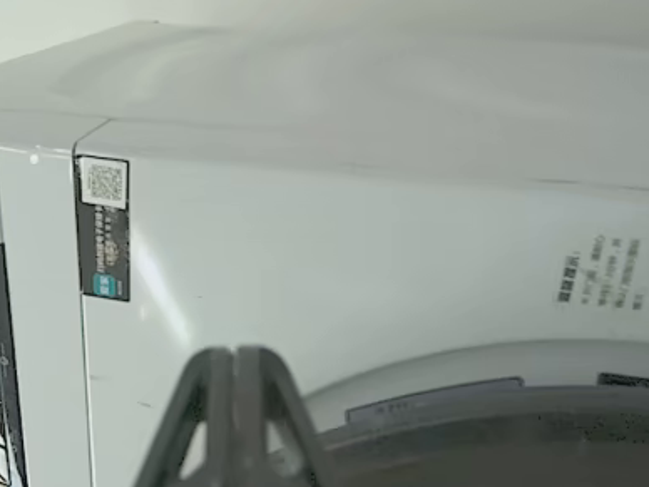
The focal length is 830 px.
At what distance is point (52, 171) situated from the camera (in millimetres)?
375

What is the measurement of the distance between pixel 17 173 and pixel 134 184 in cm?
6.0

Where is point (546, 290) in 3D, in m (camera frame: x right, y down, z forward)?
(0.089, 0.020, 0.355)

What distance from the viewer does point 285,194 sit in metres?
0.356

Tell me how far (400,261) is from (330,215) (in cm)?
3.6

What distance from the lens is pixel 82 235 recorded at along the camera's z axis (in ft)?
1.256

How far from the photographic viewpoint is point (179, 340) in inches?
15.31

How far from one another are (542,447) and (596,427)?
0.80 inches

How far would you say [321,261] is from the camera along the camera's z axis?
1.192ft

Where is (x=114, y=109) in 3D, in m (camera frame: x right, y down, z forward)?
(-0.113, -0.071, 0.440)

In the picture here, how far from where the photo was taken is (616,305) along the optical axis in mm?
354

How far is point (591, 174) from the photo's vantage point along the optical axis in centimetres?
35.7

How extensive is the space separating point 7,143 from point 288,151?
131 mm

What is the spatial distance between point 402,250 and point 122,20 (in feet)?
2.306

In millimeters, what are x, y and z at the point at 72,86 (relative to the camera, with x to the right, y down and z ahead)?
(-158, -98, 516)

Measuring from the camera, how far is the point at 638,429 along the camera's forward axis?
31.4cm

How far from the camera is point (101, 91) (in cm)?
49.4

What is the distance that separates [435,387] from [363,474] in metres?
0.048
